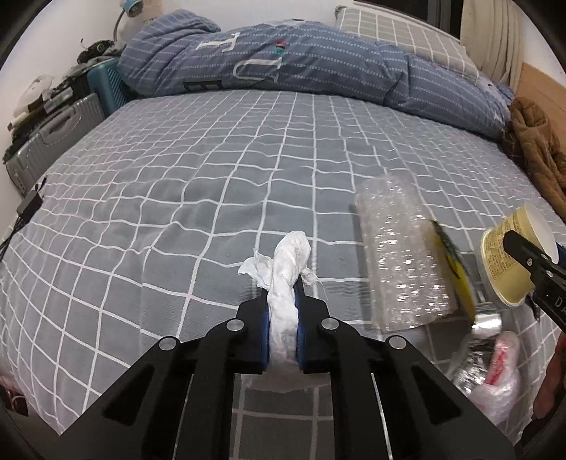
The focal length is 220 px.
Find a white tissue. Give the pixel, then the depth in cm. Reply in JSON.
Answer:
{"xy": [288, 268], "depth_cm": 10.3}

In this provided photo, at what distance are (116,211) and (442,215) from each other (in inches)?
15.85

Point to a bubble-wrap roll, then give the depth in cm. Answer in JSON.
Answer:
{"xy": [399, 255], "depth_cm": 14.6}

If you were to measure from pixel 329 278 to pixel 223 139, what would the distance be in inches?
11.12

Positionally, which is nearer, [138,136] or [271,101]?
[138,136]

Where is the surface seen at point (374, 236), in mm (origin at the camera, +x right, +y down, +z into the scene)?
(75, 3, 163)

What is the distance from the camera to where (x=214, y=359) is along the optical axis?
5.6cm

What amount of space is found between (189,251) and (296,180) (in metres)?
0.141

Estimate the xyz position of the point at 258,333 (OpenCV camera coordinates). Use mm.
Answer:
(-8, 37, 73)

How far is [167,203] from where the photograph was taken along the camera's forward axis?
0.218m

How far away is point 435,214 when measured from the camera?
0.216 metres

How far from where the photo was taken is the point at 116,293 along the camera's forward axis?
14.3 cm

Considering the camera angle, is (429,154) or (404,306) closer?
(404,306)

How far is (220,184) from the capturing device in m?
0.235

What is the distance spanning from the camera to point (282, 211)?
0.691 ft

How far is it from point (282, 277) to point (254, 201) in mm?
133

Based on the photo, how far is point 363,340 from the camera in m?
0.064

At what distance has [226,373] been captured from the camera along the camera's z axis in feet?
0.172

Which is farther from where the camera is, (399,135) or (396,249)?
(399,135)
